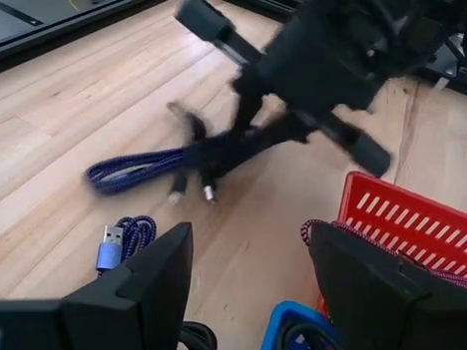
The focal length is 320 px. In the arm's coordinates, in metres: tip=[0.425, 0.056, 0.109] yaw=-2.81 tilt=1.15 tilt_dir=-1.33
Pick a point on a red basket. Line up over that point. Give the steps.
Red basket: pixel (456, 243)
Where the gripper would land: (218, 325)
Offset right in the image ≈ 0.164 m
Offset up in the image ≈ 0.063 m
Image right, in the arm's axes = (cos(yaw), sin(yaw)) = (cos(-2.81), sin(-2.81)) = (-0.946, -0.326)
Image up, in the arm's axes = (-sin(yaw), cos(yaw)) = (0.326, -0.946)
Move = offset right · image right + offset up · image up = 0.164 · (-0.946, -0.326) + 0.063 · (0.326, -0.946) = (-0.135, -0.113) m
New position = tip + move = (0.425, 0.056) + (-0.135, -0.113) = (0.290, -0.057) m
Distance to move = √((-0.135)² + (-0.113)²) = 0.176 m
Lined up before moving (within 0.02 m)? 0.176 ≥ 0.02, so no
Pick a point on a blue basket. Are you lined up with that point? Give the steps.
Blue basket: pixel (287, 310)
Where the gripper would land: (218, 325)
Offset right in the image ≈ 0.028 m
Offset up in the image ≈ 0.000 m
Image right, in the arm's axes = (cos(yaw), sin(yaw)) = (cos(-2.81), sin(-2.81)) = (-0.946, -0.326)
Image up, in the arm's axes = (-sin(yaw), cos(yaw)) = (0.326, -0.946)
Move = offset right · image right + offset up · image up = 0.028 · (-0.946, -0.326) + 0.000 · (0.326, -0.946) = (-0.026, -0.009) m
New position = tip + move = (0.425, 0.056) + (-0.026, -0.009) = (0.399, 0.047) m
Distance to move = √((-0.026)² + (-0.009)²) = 0.028 m
Lined up (within 0.02 m)? 0.028 ≥ 0.02, so no
